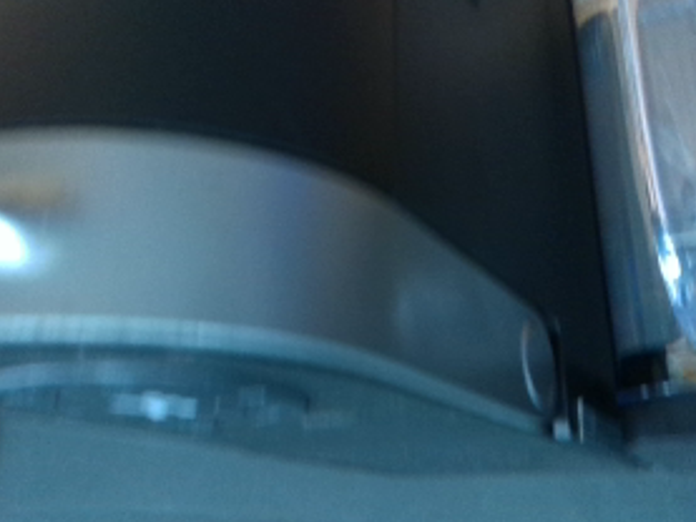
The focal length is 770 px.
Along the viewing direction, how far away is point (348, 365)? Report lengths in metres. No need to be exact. 0.13 metres
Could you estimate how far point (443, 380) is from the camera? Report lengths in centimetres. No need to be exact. 15 centimetres
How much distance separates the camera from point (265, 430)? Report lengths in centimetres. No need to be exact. 21 centimetres
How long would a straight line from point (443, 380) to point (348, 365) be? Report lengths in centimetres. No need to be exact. 3 centimetres
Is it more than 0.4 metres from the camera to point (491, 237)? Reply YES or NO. NO
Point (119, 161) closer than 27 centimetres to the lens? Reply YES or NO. YES
